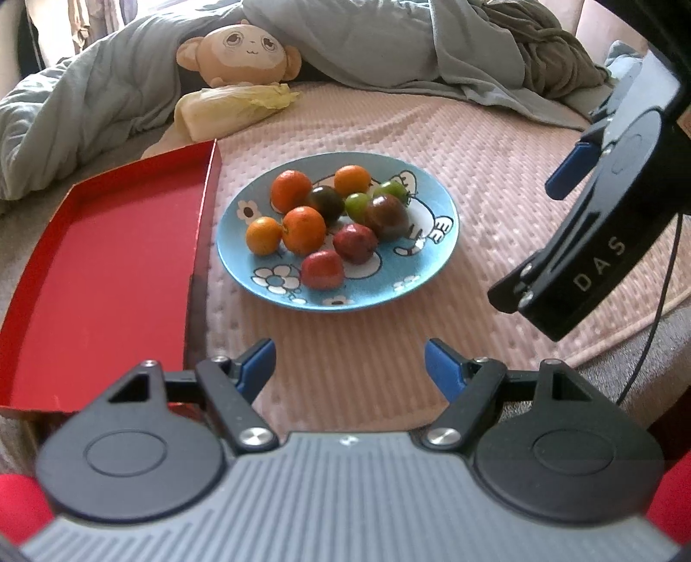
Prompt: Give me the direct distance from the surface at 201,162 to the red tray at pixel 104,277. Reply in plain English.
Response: approx 19.5 cm

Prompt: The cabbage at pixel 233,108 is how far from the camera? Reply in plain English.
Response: Around 41.6 cm.

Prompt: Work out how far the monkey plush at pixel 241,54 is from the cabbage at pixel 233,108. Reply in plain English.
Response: About 14.0 cm apart.

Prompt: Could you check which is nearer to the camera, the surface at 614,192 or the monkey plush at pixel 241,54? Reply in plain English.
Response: The surface at 614,192 is closer to the camera.

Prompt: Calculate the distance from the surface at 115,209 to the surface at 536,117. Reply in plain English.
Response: Around 66.1 cm, point to point.

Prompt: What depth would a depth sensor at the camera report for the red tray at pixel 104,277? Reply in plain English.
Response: The red tray at pixel 104,277 sits about 25.1 cm away.

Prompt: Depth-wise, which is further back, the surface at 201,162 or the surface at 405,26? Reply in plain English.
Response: The surface at 405,26, I'd say.

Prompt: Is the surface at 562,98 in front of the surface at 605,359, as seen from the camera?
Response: Nope

